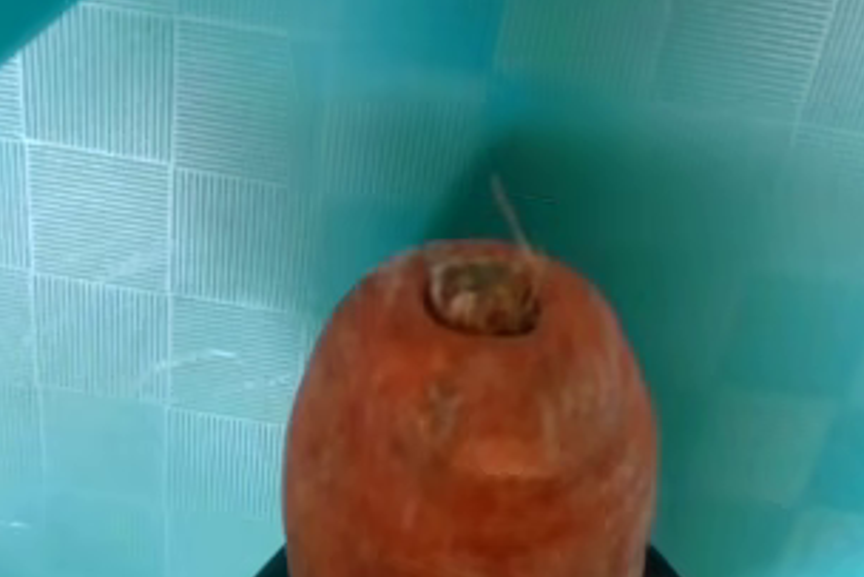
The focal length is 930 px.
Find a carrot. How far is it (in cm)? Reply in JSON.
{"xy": [473, 439], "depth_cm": 6.6}
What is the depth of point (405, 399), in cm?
6.7
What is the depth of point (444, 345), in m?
0.068
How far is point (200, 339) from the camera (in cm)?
8.7
